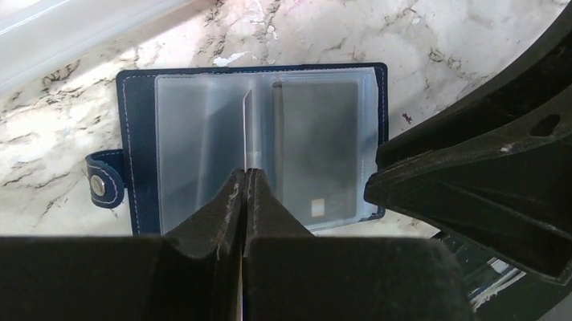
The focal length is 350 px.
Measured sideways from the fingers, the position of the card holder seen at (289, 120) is 2.1 cm right.
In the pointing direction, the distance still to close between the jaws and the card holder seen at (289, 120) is 5.2 cm.
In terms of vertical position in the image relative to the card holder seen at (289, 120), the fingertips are further down.
